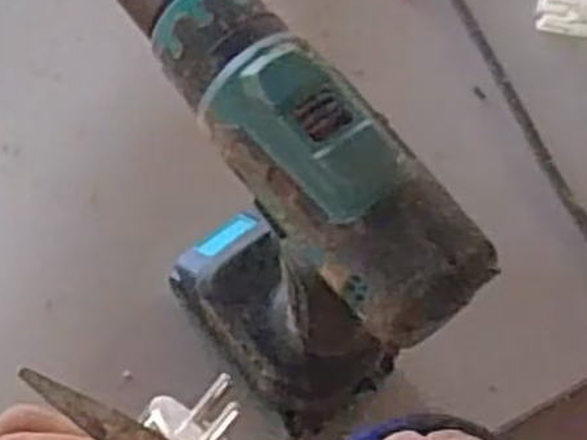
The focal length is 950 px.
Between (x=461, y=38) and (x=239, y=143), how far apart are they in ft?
1.02

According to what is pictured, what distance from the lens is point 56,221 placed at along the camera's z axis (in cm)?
54.0

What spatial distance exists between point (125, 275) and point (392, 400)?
16.1 centimetres

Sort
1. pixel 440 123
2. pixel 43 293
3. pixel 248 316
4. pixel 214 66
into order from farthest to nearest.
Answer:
pixel 440 123 → pixel 43 293 → pixel 248 316 → pixel 214 66

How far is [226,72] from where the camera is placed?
1.102 ft

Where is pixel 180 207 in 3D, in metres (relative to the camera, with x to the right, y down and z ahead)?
(-0.065, -0.007, 0.543)

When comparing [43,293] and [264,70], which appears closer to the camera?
[264,70]

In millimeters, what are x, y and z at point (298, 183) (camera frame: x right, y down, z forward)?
(2, -12, 321)

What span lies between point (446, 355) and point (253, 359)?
0.12 metres

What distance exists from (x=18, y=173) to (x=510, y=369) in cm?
29.6

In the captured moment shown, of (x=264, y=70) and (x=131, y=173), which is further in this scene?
(x=131, y=173)

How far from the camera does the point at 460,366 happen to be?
0.52 m

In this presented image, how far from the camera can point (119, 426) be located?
26.8 centimetres

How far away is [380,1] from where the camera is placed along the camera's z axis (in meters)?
0.61

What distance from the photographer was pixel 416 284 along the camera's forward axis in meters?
0.31

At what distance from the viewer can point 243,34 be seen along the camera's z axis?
1.115ft

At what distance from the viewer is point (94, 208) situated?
0.54 meters

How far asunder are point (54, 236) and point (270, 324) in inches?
6.04

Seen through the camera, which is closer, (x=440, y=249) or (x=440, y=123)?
(x=440, y=249)

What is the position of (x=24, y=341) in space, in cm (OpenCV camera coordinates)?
(-14.5, 6.5, 51.5)

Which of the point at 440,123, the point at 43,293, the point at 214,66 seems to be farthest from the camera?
the point at 440,123

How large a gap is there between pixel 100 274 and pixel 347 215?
25.2 centimetres

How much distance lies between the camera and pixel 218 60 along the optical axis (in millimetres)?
340
